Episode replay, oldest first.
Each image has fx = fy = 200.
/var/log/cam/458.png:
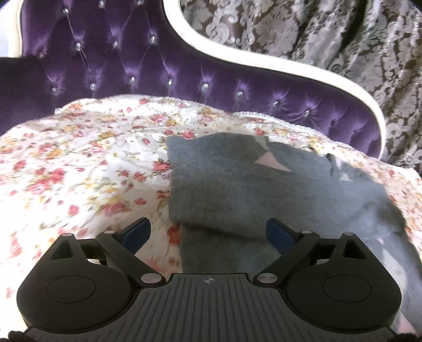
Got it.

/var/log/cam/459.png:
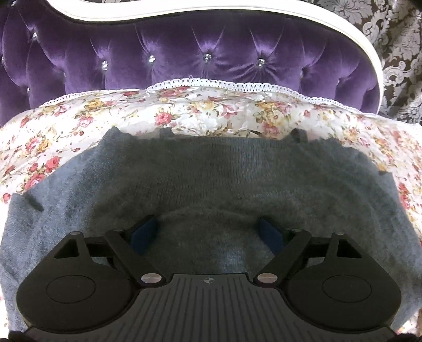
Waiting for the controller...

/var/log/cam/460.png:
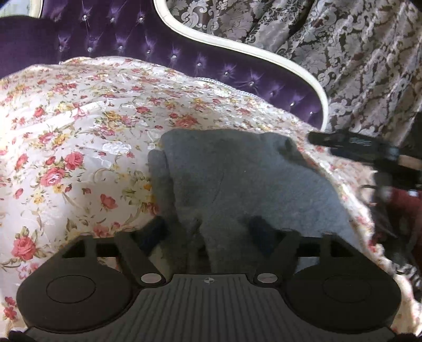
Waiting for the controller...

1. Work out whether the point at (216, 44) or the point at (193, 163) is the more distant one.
point at (216, 44)
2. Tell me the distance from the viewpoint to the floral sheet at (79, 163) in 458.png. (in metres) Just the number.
0.205
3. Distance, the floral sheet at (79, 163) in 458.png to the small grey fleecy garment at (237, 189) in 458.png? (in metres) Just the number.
0.193
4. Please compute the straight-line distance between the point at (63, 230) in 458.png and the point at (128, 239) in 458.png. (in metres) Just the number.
0.093
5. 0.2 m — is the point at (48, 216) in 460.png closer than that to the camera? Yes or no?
yes
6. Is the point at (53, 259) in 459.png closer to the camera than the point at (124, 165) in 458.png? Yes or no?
yes
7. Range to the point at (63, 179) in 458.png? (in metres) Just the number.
0.178
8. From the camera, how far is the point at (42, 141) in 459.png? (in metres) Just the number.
0.191
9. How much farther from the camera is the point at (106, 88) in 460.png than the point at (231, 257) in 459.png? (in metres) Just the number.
0.177
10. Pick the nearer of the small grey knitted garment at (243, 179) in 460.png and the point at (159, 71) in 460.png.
small grey knitted garment at (243, 179) in 460.png
